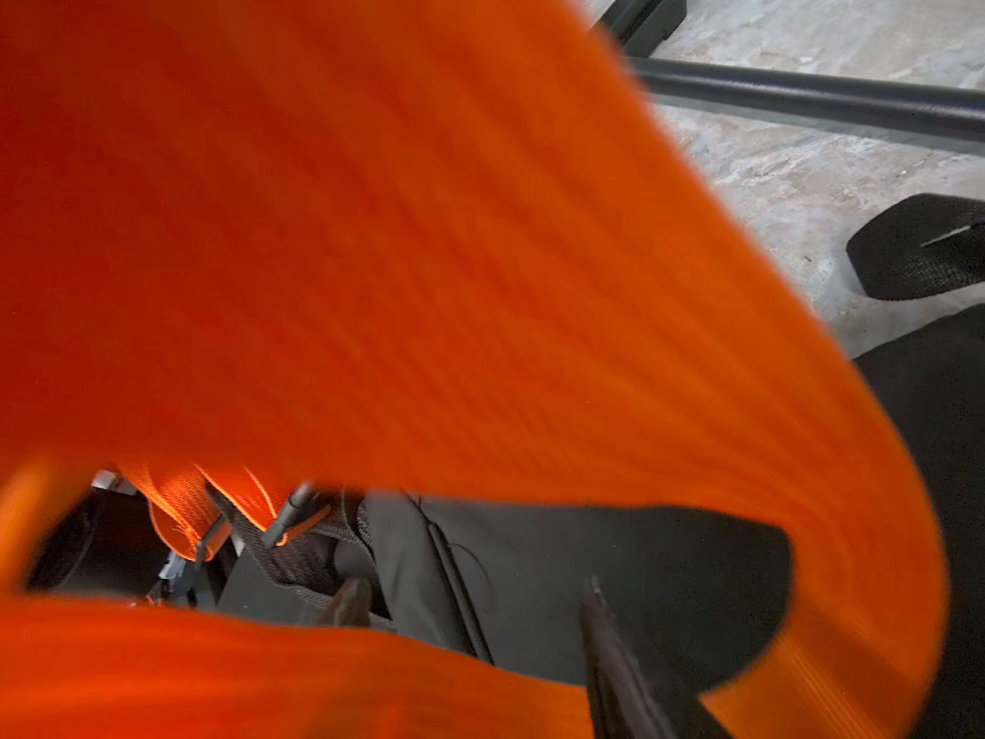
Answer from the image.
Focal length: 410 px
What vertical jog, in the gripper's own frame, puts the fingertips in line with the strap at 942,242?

Up 0.050 m.

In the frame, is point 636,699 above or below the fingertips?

Below.

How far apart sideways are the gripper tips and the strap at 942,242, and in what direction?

Right 0.220 m.

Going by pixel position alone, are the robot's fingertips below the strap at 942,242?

Yes.

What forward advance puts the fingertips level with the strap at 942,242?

0.135 m.

